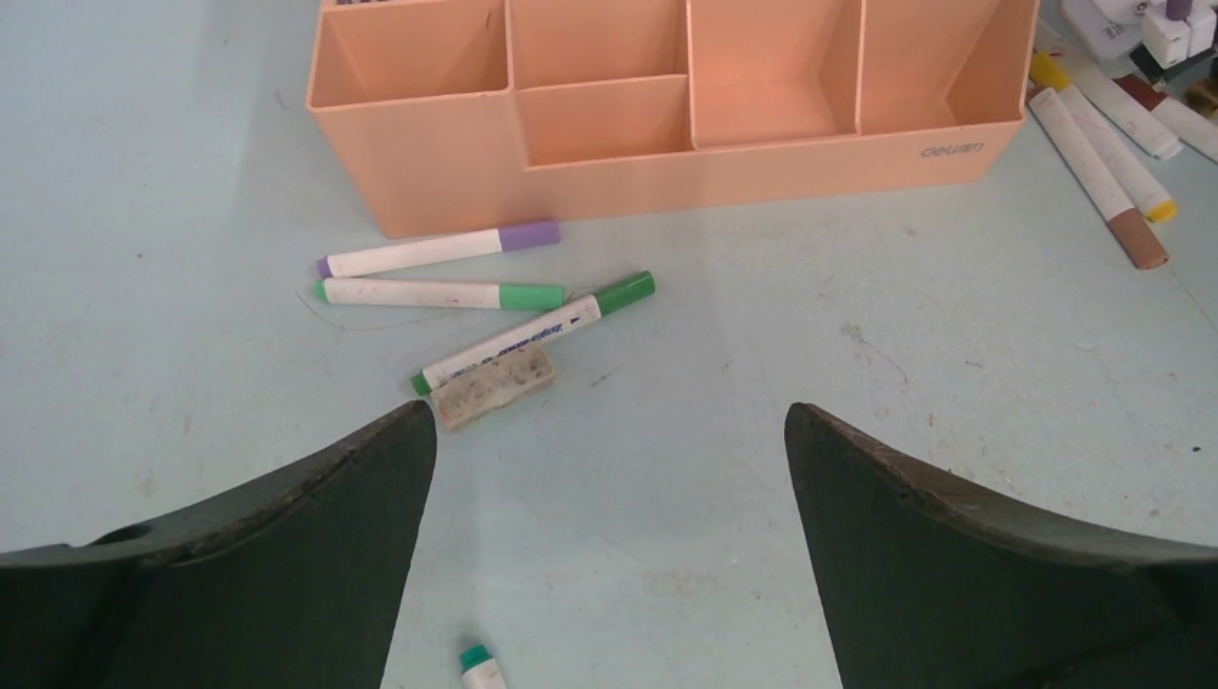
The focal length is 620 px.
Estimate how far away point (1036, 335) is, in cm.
29.2
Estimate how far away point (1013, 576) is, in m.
0.065
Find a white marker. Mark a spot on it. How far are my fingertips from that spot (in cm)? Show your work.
Where the fingertips would meet: pixel (605, 420), depth ≈ 14.9 cm
White marker: pixel (424, 251), depth ≈ 30.9 cm
Ahead = object depth - fingertip depth = 30.9 - 14.9 = 16.0 cm
Right of the fingertips ≈ -9.2 cm
Down from the fingertips ≈ -6.5 cm
Total distance = √(ahead² + right² + down²) = √(16.0² + (-9.2)² + (-6.5)²) = 19.6 cm
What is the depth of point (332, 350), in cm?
29.7
